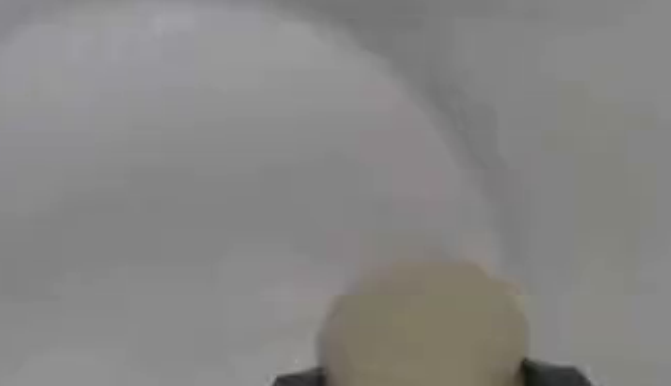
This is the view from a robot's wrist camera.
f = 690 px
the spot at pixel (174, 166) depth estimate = 0.356 meters
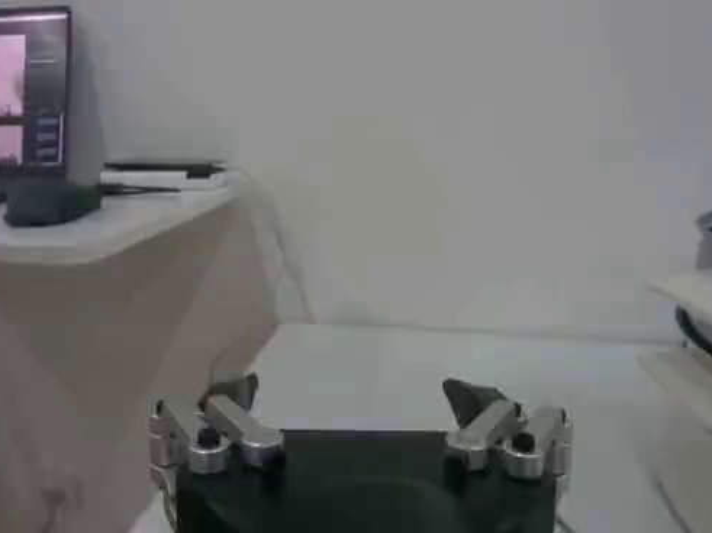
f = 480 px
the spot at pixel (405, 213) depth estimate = 0.654 meters
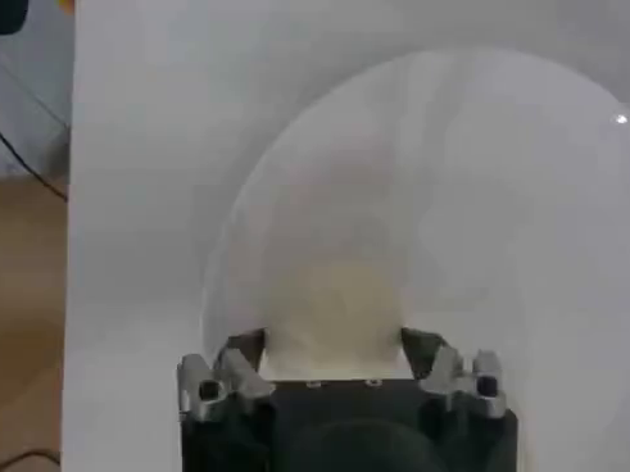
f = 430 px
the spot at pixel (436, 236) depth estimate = 0.253 meters
